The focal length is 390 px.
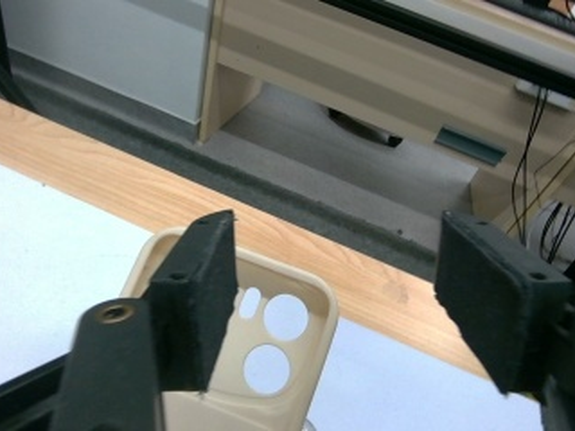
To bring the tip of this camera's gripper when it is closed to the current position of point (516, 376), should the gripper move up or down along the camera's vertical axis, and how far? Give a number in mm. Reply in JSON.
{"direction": "down", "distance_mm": 24}

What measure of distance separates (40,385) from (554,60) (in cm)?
126.8

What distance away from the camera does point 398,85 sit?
1.185 meters

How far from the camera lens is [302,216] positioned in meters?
1.385

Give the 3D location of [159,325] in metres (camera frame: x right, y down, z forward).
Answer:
(-0.023, 0.020, 0.071)

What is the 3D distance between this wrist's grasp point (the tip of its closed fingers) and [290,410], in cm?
7.7

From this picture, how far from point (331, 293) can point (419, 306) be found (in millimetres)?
213

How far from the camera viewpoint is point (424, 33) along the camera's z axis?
79.1cm

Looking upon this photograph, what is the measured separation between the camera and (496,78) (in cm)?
107.4

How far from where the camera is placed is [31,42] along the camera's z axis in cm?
151.6

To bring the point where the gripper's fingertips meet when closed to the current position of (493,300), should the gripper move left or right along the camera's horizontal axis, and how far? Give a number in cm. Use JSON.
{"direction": "right", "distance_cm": 2.8}

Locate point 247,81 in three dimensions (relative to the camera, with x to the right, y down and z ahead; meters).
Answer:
(-0.180, -0.599, 1.749)

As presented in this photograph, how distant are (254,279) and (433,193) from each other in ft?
5.596

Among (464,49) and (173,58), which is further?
(173,58)

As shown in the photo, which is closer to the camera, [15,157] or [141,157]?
[15,157]

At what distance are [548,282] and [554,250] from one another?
1577 millimetres

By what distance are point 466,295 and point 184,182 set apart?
0.335m

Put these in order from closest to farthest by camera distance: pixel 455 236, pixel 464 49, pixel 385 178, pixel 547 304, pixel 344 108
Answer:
1. pixel 547 304
2. pixel 455 236
3. pixel 464 49
4. pixel 344 108
5. pixel 385 178

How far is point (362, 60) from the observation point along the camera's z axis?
1.178 metres

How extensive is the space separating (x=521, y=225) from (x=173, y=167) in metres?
1.239

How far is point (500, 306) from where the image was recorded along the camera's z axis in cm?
7.3

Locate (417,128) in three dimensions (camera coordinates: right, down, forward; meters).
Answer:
(0.421, -0.282, 1.245)

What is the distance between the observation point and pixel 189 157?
1481 millimetres

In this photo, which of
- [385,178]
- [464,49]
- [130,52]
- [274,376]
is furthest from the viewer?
[385,178]

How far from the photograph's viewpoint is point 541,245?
1429 millimetres

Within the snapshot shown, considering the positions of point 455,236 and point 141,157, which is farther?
point 141,157

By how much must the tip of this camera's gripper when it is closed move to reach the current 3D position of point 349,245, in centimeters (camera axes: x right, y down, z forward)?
(19.9, 9.5, 121.8)
